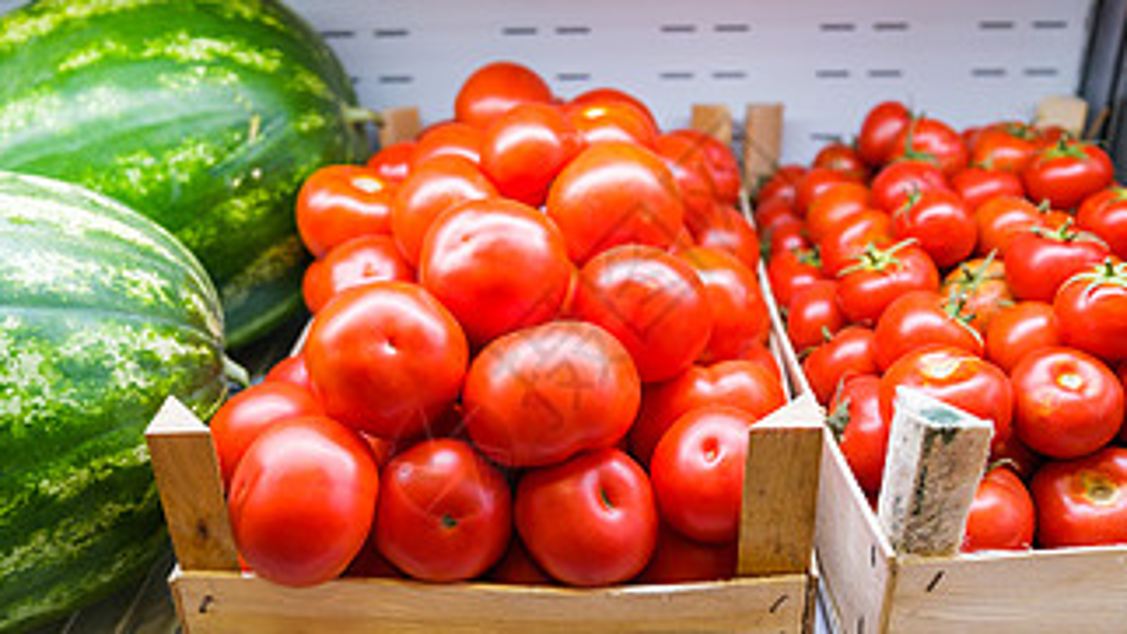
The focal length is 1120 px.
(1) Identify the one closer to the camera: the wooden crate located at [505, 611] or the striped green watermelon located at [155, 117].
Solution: The wooden crate
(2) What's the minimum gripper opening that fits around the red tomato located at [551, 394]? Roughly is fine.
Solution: 7 cm
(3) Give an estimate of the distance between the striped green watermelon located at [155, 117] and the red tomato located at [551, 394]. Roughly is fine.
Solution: 42 cm
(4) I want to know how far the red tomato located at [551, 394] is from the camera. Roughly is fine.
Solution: 46 cm
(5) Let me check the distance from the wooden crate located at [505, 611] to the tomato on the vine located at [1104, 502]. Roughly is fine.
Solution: 30 cm
